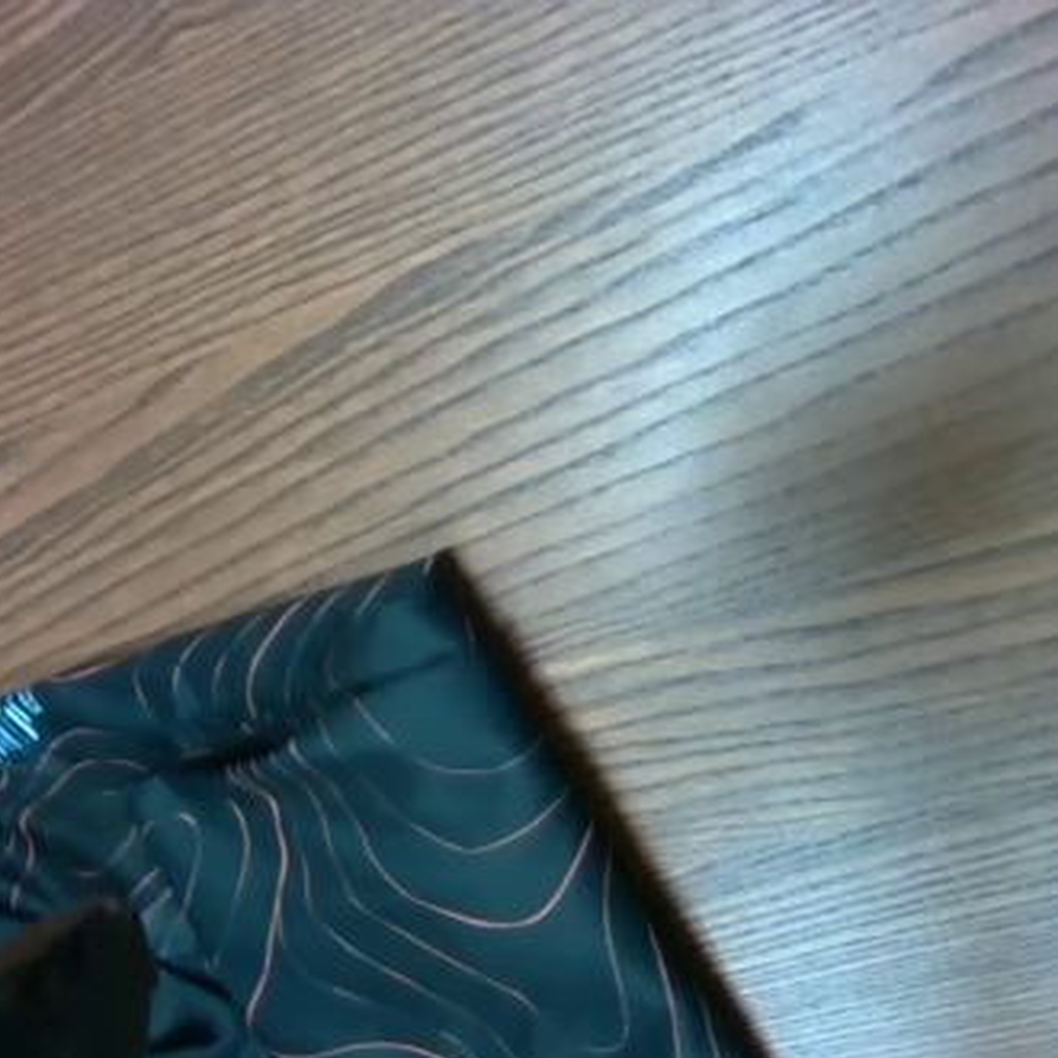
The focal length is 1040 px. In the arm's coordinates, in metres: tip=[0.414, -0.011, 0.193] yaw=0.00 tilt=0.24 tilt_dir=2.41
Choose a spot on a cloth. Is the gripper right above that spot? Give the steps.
Cloth: pixel (290, 780)
Spot straight below the gripper: (767, 510)
Gap right in the image ≈ -0.143 m
Gap up in the image ≈ -0.090 m
Image right, in the arm's axes = (cos(yaw), sin(yaw)) = (cos(0.00), sin(0.00)) = (1.000, 0.000)
Image up, in the arm's axes = (-sin(yaw), cos(yaw)) = (0.000, 1.000)
Move = gap right · image right + gap up · image up = -0.143 · (1.000, 0.000) + (-0.090) · (0.000, 1.000) = (-0.143, -0.090) m
Goal = tip + move = (0.414, -0.011) + (-0.143, -0.090) = (0.271, -0.101) m
Length of the move = √((-0.143)² + (-0.090)²) = 0.169 m
Lined up (within 0.02 m)? 0.169 ≥ 0.02, so no
